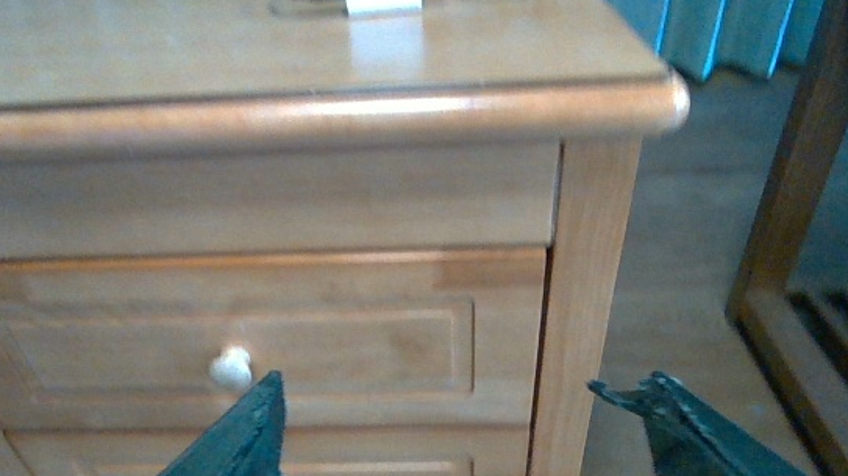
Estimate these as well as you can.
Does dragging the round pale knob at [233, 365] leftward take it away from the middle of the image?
yes
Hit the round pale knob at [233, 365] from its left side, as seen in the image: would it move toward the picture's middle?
yes
